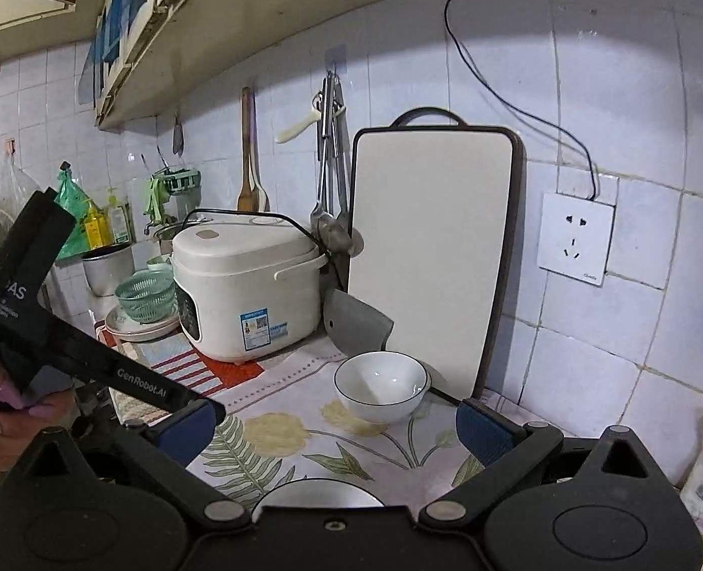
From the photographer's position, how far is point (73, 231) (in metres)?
1.404

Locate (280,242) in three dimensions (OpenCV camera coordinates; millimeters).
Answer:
(-108, -66, 567)

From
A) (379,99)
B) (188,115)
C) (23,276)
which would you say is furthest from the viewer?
(188,115)

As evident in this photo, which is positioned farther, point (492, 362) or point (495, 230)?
point (492, 362)

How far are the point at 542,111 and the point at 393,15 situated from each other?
0.894 ft

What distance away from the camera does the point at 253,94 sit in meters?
0.777

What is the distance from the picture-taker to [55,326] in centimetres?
15.4

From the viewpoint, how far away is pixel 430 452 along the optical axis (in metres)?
0.412

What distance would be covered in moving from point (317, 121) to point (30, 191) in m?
1.542

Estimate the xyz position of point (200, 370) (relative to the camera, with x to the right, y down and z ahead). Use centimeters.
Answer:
(-25.5, 14.2, 58.8)

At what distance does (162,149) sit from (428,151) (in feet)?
4.522

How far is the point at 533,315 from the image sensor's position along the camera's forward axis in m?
0.441

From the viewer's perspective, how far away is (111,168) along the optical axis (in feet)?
4.871

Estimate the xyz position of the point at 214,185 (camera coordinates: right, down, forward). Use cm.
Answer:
(-41.0, -31.1, 106.3)

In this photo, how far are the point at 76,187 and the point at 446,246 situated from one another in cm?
176.1

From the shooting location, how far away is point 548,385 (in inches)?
17.37

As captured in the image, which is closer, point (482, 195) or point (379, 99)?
point (482, 195)

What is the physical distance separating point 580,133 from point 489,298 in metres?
0.229

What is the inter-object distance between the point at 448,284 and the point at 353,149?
0.863 ft

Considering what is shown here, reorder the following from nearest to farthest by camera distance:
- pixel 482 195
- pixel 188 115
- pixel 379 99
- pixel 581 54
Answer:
pixel 581 54 → pixel 482 195 → pixel 379 99 → pixel 188 115

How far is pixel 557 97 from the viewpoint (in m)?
0.338

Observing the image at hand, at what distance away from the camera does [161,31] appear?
47.9 centimetres

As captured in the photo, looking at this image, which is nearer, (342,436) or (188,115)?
(342,436)
